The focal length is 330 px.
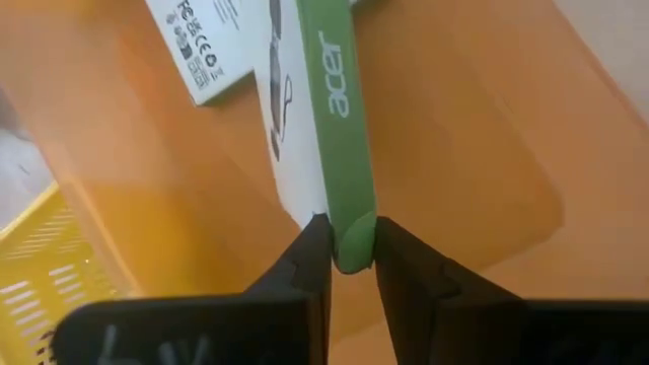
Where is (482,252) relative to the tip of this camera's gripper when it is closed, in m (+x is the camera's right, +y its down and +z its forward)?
(0.066, 0.016, 0.049)

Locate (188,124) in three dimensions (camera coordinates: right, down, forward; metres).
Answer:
(-0.082, -0.035, 0.199)

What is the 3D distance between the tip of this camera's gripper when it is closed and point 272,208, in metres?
0.089

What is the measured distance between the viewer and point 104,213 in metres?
0.154

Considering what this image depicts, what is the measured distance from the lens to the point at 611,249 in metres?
0.142

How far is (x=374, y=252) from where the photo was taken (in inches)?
3.70

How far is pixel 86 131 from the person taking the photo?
223 millimetres

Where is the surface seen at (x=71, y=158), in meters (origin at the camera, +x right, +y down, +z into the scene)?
(-0.121, -0.011, 0.157)

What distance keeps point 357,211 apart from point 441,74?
9.9 centimetres

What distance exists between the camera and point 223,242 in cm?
19.7

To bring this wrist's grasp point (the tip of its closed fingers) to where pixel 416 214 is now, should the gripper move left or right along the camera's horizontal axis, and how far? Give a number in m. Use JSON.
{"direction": "right", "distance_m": 0.036}

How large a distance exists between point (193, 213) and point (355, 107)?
0.484 ft

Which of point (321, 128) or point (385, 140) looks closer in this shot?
point (321, 128)

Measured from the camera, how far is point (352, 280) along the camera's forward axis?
0.577ft

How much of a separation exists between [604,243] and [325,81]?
145mm

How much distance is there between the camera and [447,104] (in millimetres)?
157

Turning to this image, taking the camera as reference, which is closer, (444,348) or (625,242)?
(444,348)

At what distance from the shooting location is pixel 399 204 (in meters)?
0.168

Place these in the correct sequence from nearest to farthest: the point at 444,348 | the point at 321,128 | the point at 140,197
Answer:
the point at 444,348 → the point at 321,128 → the point at 140,197

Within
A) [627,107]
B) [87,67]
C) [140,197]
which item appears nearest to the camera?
[627,107]

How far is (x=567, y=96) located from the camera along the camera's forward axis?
143 millimetres

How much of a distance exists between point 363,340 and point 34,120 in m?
0.270

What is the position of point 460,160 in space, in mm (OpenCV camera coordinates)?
(66, -10, 158)

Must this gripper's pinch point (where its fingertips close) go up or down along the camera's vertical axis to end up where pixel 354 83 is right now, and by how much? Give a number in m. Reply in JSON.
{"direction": "up", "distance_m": 0.045}

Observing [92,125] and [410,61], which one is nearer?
[410,61]

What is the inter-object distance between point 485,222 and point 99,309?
0.159m

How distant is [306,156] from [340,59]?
30mm
